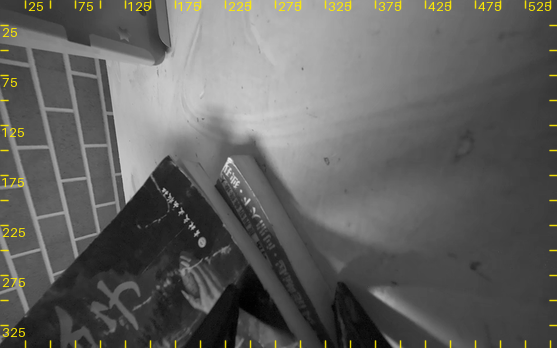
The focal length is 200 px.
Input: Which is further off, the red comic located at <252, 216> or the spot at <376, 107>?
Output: The red comic located at <252, 216>.
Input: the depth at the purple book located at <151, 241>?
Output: 108 millimeters.
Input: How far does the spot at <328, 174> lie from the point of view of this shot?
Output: 92 millimeters.
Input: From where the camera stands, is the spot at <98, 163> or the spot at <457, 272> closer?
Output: The spot at <457, 272>.
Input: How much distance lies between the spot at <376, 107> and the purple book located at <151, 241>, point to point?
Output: 127 millimeters.
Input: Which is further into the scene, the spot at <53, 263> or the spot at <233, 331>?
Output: The spot at <53, 263>.
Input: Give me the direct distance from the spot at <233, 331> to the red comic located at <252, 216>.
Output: 47 millimeters.
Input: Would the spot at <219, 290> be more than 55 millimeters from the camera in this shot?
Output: Yes.
